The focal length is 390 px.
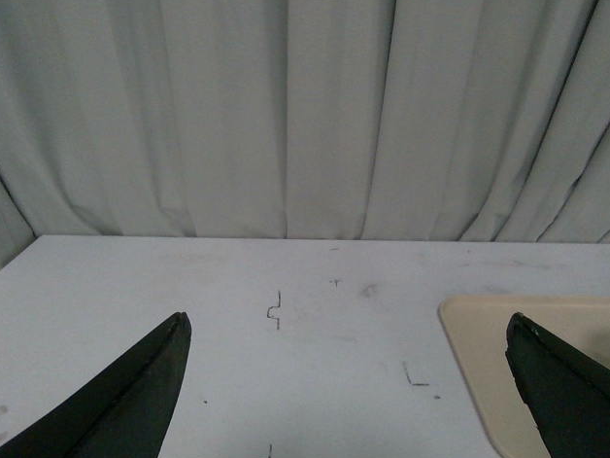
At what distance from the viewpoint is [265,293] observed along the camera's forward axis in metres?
0.51

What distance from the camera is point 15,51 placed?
17.84 inches

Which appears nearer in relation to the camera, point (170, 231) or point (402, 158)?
point (402, 158)

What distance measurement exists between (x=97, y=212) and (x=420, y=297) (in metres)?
0.49

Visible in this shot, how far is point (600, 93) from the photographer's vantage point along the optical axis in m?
0.45

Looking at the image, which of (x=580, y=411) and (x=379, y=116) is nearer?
(x=580, y=411)

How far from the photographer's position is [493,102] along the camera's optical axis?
0.49 meters

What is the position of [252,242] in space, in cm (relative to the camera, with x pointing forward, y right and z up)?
(61.6, -8.4, -2.2)

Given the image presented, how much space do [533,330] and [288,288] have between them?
17.20 inches

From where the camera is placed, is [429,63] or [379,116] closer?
[429,63]

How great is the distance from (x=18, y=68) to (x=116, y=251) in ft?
0.87

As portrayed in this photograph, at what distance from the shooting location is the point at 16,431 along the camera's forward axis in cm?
33.8

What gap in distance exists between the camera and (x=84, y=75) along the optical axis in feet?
1.49

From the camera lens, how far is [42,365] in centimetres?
40.2

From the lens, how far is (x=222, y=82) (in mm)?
462

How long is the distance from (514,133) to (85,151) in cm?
56.8

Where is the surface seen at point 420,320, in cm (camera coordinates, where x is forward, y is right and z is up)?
(46.8, 14.0, -11.1)

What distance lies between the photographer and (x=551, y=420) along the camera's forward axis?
0.08 meters

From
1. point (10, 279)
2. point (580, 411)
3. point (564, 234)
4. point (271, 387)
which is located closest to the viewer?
point (580, 411)

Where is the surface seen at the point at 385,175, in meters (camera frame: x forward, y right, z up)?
(0.532, 0.110, 0.073)

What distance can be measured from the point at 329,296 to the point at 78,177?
1.298ft

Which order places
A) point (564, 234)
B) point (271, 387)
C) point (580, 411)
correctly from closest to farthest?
point (580, 411)
point (271, 387)
point (564, 234)

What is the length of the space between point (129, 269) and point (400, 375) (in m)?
0.39
